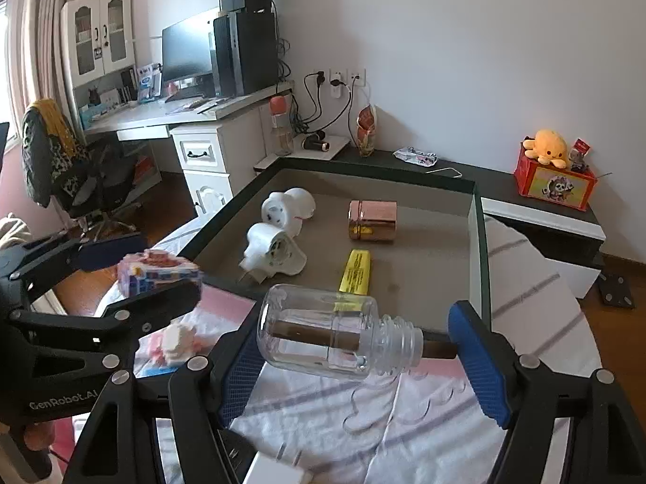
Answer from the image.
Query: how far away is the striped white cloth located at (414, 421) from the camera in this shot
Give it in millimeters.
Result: The depth is 179 mm.
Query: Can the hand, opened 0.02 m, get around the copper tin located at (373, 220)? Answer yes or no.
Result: No.
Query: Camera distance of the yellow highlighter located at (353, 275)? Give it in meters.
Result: 0.278 m or so.
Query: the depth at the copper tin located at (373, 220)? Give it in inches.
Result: Its depth is about 12.2 in.
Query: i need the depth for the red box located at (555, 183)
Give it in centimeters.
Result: It's 95.1 cm away.
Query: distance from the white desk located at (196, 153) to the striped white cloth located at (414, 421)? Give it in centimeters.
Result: About 115.6 cm.
